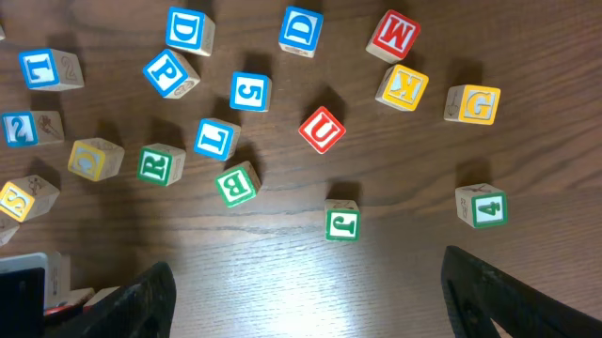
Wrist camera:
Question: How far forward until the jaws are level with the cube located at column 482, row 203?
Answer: 159 mm

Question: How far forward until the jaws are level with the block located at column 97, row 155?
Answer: 178 mm

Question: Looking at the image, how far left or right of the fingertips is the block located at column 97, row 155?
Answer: 180 mm to the left

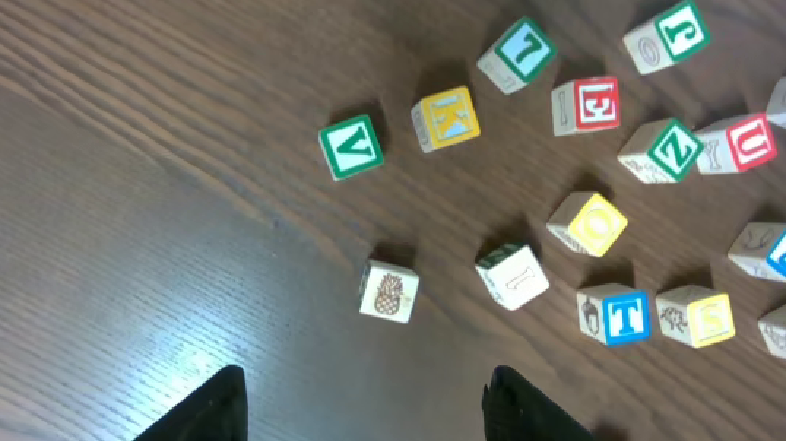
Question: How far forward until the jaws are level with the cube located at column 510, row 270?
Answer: 177 mm

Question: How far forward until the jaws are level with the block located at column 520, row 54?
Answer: 227 mm

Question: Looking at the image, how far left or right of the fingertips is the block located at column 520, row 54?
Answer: 94 mm to the right

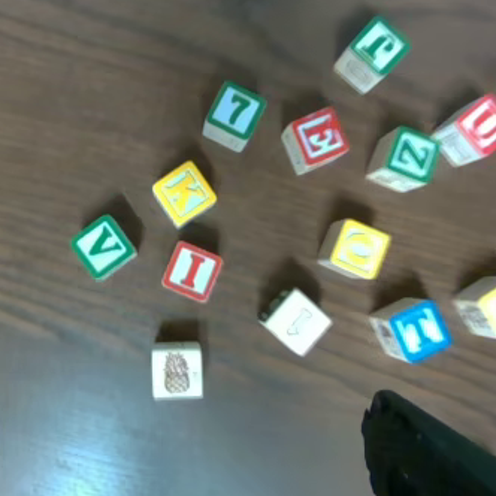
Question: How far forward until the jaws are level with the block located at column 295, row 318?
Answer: 178 mm

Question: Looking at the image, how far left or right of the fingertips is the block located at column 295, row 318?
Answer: 73 mm to the right

